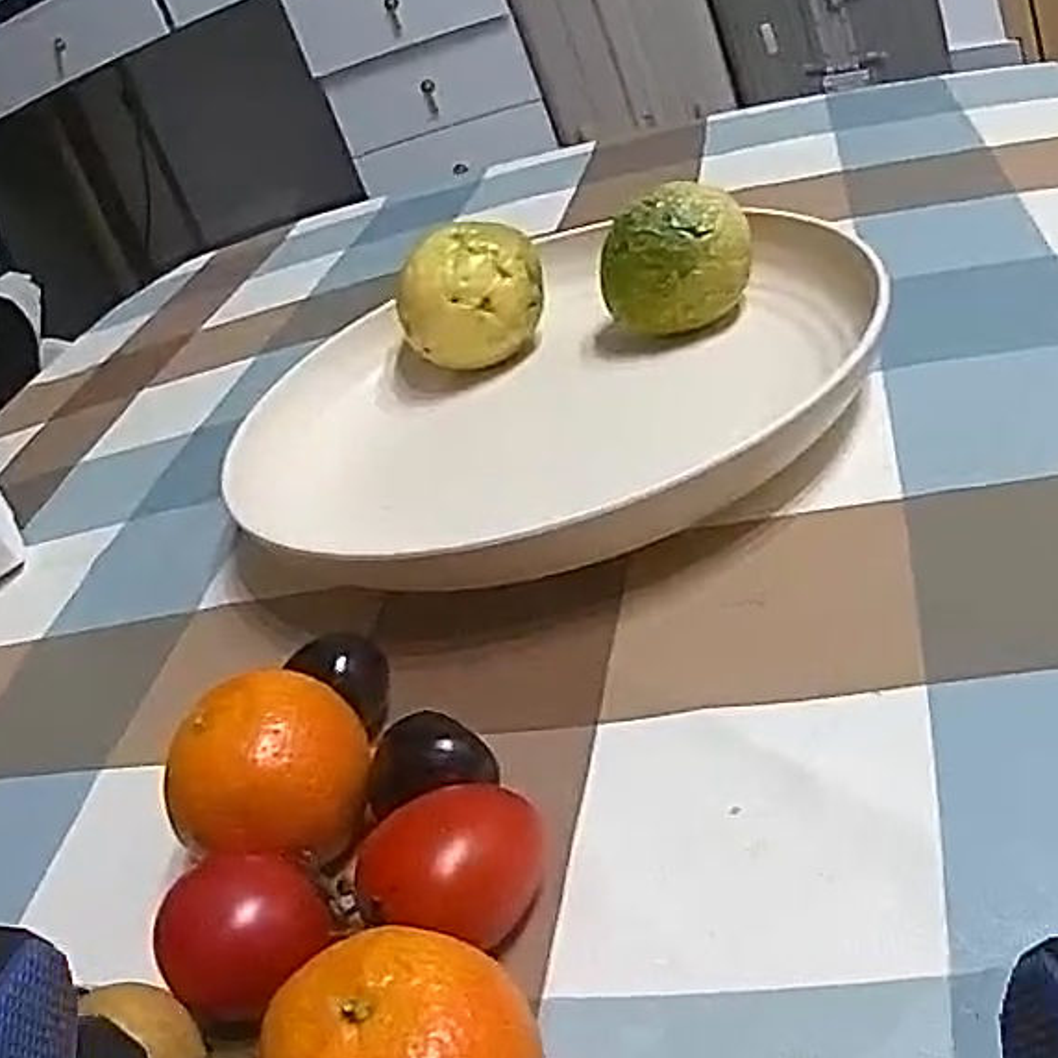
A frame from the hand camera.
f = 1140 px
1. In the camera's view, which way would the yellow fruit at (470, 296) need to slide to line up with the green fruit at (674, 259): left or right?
right
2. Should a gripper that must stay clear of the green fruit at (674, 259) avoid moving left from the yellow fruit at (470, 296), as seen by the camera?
no
